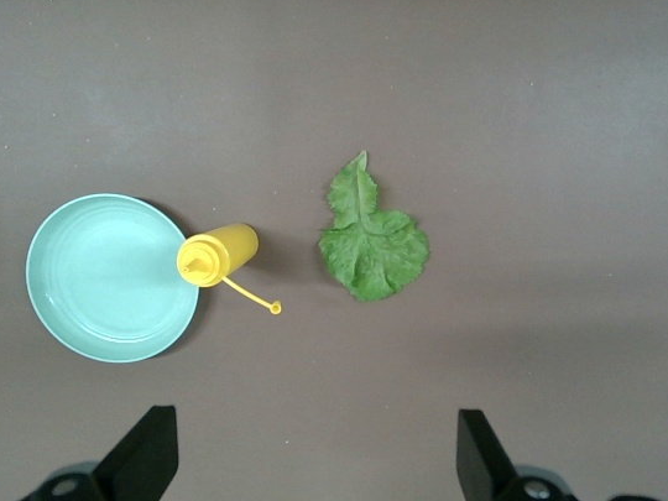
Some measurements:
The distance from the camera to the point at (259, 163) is 0.554 meters.
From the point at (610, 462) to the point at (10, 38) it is 0.876 meters.
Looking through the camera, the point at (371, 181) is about 0.539 meters away.
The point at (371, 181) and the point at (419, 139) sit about 0.074 meters from each other.
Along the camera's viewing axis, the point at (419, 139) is 0.542 meters out.
